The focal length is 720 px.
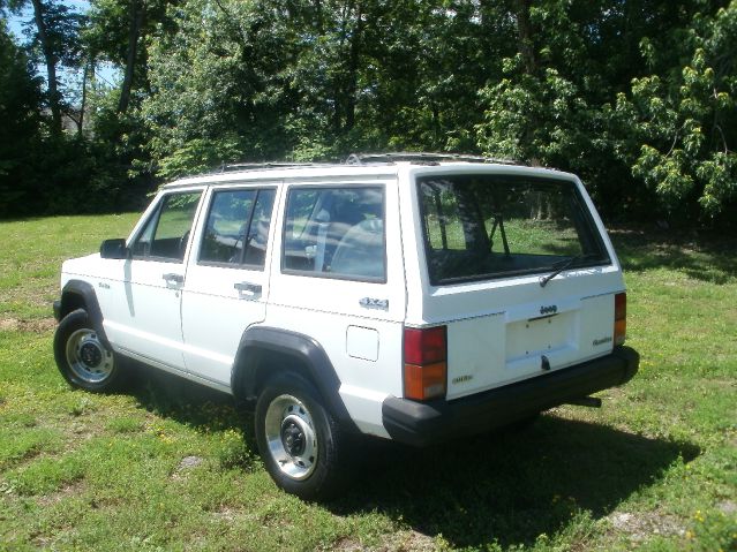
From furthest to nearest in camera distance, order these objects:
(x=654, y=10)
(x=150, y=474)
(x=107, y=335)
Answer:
1. (x=654, y=10)
2. (x=107, y=335)
3. (x=150, y=474)

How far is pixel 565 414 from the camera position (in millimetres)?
5552

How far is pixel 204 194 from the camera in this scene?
16.7 ft

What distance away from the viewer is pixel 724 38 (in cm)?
1111

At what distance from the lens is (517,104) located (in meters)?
13.3

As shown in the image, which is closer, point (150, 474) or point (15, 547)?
point (15, 547)

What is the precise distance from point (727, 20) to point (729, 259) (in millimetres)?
4241

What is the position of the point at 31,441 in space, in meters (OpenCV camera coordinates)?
(-2.38, 1.18, 5.11)

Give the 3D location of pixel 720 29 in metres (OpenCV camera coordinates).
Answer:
(5.37, -3.77, 11.02)

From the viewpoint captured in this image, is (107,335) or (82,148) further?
(82,148)

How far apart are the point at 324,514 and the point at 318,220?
165 cm

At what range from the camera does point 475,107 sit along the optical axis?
18174 millimetres

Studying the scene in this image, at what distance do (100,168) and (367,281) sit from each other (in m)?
26.9

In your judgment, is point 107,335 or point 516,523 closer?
point 516,523

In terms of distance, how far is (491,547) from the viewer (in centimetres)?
358

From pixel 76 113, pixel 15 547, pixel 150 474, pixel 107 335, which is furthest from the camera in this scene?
pixel 76 113

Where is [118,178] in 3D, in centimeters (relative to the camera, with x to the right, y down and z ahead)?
(-977, -383, 2818)

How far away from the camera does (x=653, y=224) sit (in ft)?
54.8

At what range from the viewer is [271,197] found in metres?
4.50

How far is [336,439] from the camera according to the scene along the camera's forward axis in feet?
12.7

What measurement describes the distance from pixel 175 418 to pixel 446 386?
291 cm

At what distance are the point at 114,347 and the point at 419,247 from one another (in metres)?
3.31

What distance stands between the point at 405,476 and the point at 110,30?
3348 centimetres
